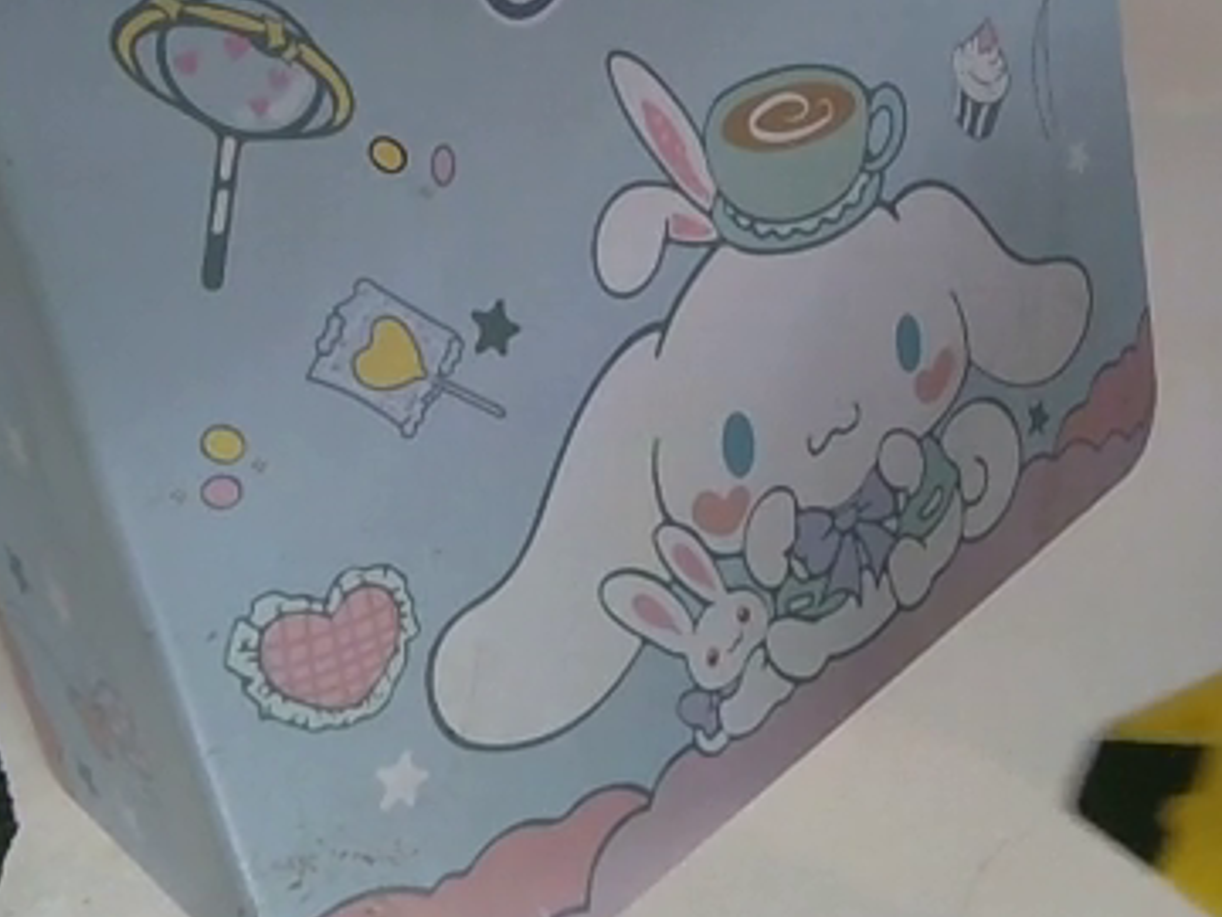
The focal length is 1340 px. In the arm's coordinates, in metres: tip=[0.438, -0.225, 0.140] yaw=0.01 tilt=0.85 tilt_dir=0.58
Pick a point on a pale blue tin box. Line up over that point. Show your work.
Pale blue tin box: at (507, 253)
Spot straight below the gripper: (329, 628)
Error right in the image ≈ 0.020 m
Error up in the image ≈ 0.035 m
Image right, in the arm's axes = (cos(yaw), sin(yaw)) = (cos(0.01), sin(0.01)) = (1.000, 0.010)
Image up, in the arm's axes = (-sin(yaw), cos(yaw)) = (-0.010, 1.000)
Move = error right × image right + error up × image up = 0.020 × (1.000, 0.010) + 0.035 × (-0.010, 1.000) = (0.020, 0.035) m
New position = tip + move = (0.438, -0.225) + (0.020, 0.035) = (0.458, -0.190) m
Length of the move = √(0.020² + 0.035²) = 0.040 m
Lined up before the move (within 0.02 m)? 0.040 ≥ 0.02, so no
